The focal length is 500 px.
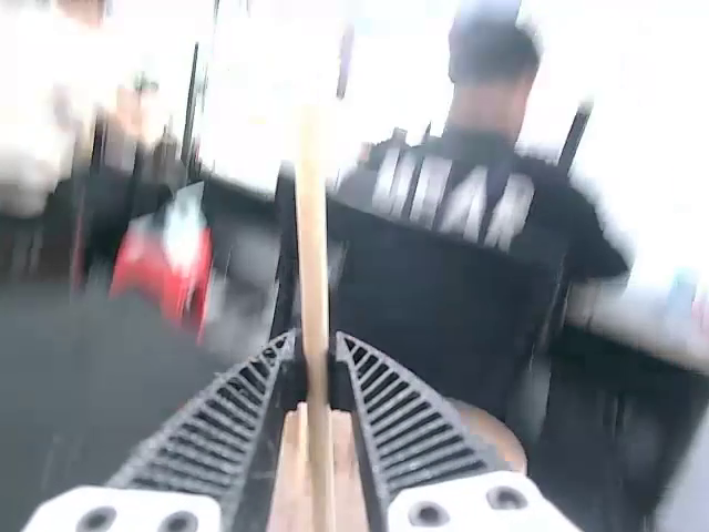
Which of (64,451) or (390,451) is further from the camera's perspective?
(64,451)

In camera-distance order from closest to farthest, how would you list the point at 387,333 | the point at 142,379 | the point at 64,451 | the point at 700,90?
the point at 64,451 < the point at 142,379 < the point at 387,333 < the point at 700,90

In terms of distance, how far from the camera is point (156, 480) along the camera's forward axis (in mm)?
81

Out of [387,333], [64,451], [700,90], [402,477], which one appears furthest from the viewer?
[700,90]

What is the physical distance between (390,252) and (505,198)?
0.170 metres

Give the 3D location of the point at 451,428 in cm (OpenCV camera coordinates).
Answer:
(2.0, 3.2, 9.6)

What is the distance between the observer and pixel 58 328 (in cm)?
57.7

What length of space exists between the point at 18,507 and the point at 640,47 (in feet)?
6.092

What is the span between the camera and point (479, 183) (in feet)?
2.238

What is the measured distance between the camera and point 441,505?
0.243 feet

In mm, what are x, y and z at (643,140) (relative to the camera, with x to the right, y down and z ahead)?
(902, -363, 1546)

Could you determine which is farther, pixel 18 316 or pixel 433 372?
pixel 433 372

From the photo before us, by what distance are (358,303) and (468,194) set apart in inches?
8.26

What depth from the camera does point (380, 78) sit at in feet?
6.194

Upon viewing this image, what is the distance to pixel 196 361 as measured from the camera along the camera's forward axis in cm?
58.3

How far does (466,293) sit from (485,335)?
65mm

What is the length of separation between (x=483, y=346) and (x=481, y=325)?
3.0 cm

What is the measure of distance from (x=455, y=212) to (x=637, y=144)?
3.885 feet

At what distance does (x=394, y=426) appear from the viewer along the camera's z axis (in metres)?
0.097

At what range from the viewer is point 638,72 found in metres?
1.567

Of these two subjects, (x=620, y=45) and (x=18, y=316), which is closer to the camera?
(x=18, y=316)

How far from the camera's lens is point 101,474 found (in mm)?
398

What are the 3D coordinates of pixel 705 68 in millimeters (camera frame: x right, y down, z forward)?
(1025, -548, 1438)
